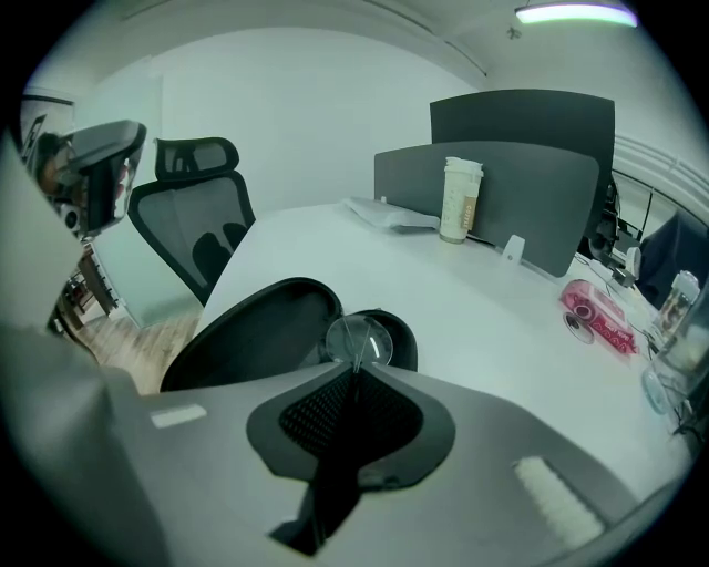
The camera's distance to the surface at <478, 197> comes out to 0.335 m.
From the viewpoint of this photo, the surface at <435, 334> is 0.156 m away.
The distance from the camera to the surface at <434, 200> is 0.467 m.
